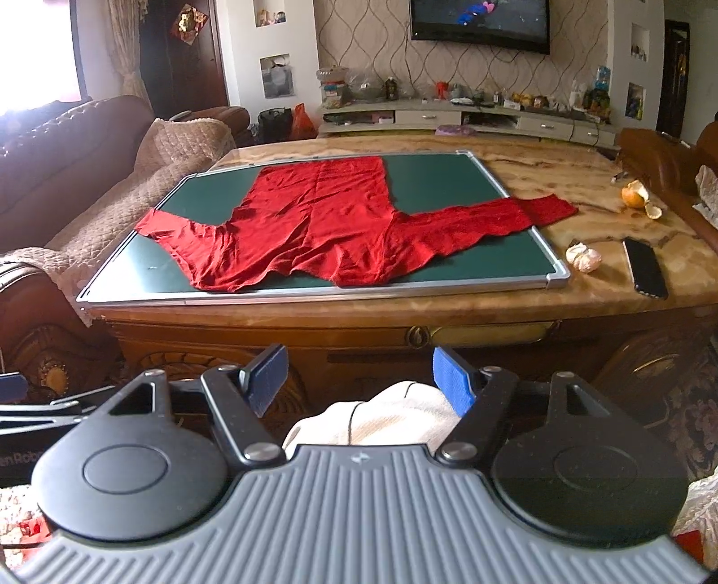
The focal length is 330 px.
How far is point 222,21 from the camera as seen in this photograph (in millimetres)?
1959

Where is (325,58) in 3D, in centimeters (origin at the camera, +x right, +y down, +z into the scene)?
(-29.3, -169.1, 220.1)

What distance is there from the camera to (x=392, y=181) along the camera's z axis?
76.5 centimetres

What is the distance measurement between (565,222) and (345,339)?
51.8 centimetres

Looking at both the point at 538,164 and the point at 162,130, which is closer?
the point at 538,164

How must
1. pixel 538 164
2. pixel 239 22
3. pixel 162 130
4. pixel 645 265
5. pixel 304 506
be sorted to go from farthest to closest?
pixel 239 22 → pixel 162 130 → pixel 538 164 → pixel 645 265 → pixel 304 506

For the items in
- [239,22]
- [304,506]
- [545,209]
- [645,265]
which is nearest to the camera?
[304,506]

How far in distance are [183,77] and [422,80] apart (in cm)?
219.0

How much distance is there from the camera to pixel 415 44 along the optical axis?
2.09 meters

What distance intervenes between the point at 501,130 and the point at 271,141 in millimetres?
1712

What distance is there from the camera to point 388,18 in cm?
196.5

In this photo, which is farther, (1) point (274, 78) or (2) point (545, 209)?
(1) point (274, 78)

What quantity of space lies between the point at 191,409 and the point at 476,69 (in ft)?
9.28

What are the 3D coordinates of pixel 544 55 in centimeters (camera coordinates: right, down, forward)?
(146.9, -179.2, 198.1)

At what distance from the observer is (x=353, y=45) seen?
212.7cm

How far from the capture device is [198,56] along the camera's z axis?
90.14 inches

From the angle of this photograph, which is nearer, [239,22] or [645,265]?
[645,265]

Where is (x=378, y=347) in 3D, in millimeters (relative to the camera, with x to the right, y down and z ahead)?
(24, 110, 509)

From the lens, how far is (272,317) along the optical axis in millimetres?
475

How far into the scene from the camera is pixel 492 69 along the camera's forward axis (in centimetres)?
215.2

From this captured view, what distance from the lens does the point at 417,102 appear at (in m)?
2.22

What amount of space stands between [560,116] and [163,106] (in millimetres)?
3471

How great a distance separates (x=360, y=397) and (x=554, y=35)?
295.2 centimetres
